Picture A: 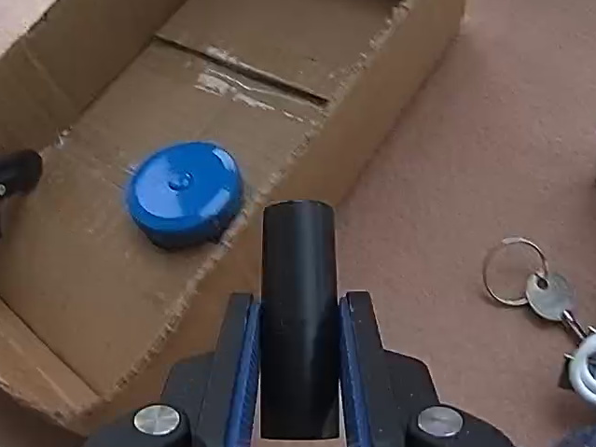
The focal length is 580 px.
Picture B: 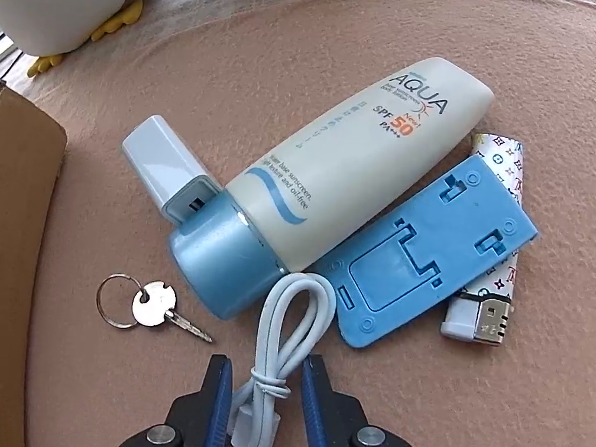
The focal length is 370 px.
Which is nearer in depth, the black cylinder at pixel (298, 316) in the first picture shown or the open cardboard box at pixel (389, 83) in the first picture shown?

black cylinder

